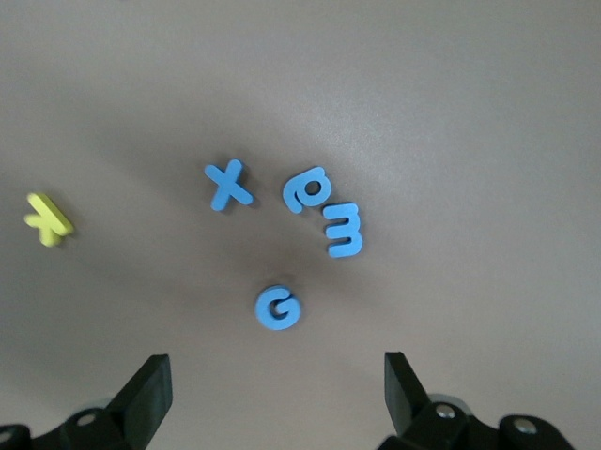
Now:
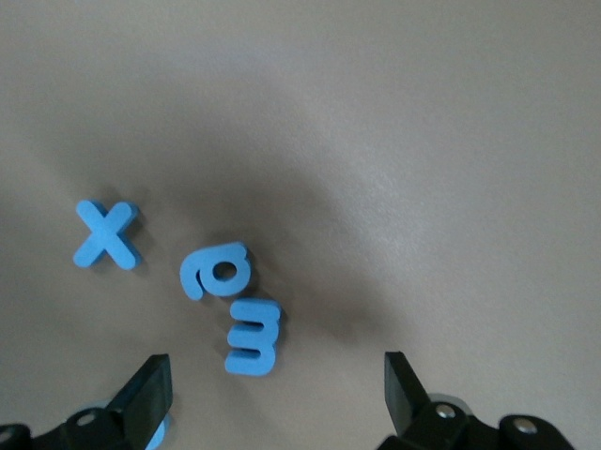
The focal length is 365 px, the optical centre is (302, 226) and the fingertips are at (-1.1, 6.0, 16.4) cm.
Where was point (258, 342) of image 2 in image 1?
[348, 231]
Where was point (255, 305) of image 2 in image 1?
[339, 206]
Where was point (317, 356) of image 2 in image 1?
[390, 236]
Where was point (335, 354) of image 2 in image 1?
[400, 237]
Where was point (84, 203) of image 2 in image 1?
[209, 167]
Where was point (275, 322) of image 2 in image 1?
[356, 214]
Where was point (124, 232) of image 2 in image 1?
[239, 179]
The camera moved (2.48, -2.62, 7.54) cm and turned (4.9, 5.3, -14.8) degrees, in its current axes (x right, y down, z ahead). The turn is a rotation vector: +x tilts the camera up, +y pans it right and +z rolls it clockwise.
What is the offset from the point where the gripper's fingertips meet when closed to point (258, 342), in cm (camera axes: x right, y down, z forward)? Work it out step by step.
Match in image 1: (348, 231)
Lens distortion: small
With the camera's turn undone = (348, 231) rotated by (-4.9, -5.3, 14.8) degrees = (308, 269)
Parallax in y = 269 - 342 = -73 px
Pixels from centre = 269 - 226 = 43 px
Depth = (focal length · move down - pixels from centre · move ahead) / parallax = (365 · (-2.62) - 43 · 7.54) / (-73) = (-956.3 - 324.22) / (-73) = -1280.52 / (-73) = 17.5 cm
Right of the camera = (x - centre x) · depth / focal length = (258 - 302) · 17.5 / 365 = -2.1 cm
Down from the camera = (y - centre y) · depth / focal length = (342 - 226) · 17.5 / 365 = 5.6 cm
From the fingertips = (right, down, depth) - fingertips = (-2.1, 5.6, 17.5) - (-1.1, 6.0, 16.4) = (-1.0, -0.4, 1.1) cm
Is that point where the fingertips would close? maybe
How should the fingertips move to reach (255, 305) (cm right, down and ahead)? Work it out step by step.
Match in image 1: (339, 206)
Lens distortion: small
With the camera's turn undone = (339, 206) rotated by (-4.9, -5.3, 14.8) degrees = (305, 243)
Parallax in y = 243 - 305 = -62 px
Pixels from centre = 243 - 226 = 17 px
Depth = (focal length · move down - pixels from centre · move ahead) / parallax = (365 · (-2.62) - 17 · 7.54) / (-62) = (-956.3 - 128.18) / (-62) = -1084.48 / (-62) = 17.5 cm
Right of the camera = (x - centre x) · depth / focal length = (255 - 302) · 17.5 / 365 = -2.3 cm
Down from the camera = (y - centre y) · depth / focal length = (305 - 226) · 17.5 / 365 = 3.8 cm
From the fingertips = (right, down, depth) - fingertips = (-2.3, 3.8, 17.5) - (-1.1, 6.0, 16.4) = (-1.2, -2.2, 1.1) cm
Is that point where the fingertips would close? no
